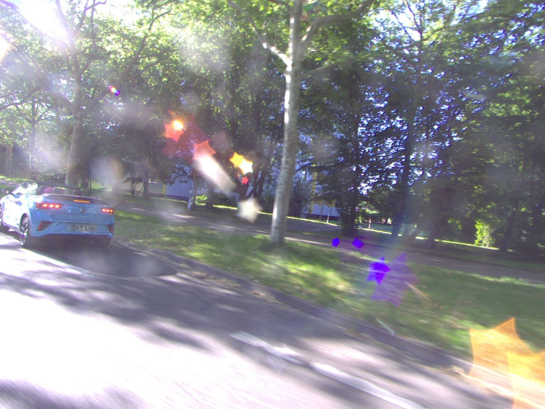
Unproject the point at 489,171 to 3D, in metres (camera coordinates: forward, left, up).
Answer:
(14.62, -9.74, 1.39)

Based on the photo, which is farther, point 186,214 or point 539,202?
point 186,214

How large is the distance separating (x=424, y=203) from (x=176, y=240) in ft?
36.5

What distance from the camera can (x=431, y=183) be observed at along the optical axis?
50.0 ft

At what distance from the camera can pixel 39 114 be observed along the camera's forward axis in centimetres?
4303

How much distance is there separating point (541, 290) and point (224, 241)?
8903 mm

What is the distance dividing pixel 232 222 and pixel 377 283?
1313cm

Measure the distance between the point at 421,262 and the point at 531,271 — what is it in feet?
14.9

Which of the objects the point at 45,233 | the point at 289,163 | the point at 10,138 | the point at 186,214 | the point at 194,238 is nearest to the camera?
the point at 45,233

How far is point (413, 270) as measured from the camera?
31.2ft

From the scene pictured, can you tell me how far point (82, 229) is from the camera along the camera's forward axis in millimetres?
7585

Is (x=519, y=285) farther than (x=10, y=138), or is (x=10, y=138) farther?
(x=10, y=138)

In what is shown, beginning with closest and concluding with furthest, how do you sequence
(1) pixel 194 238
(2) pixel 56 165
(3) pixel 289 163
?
(3) pixel 289 163, (1) pixel 194 238, (2) pixel 56 165

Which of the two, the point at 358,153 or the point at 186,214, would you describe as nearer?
the point at 358,153

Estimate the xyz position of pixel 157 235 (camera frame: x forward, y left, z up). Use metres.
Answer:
(11.89, 3.97, -1.05)

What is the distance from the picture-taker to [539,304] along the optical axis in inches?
263

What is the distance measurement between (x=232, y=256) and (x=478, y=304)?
210 inches

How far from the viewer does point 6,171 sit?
5090cm

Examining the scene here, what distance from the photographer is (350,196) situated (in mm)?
16937

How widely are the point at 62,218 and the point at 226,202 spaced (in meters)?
34.4

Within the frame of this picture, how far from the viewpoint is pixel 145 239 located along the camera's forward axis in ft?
35.7

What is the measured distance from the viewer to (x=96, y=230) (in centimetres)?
781

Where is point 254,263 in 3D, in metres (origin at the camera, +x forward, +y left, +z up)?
(7.98, 0.42, -1.35)
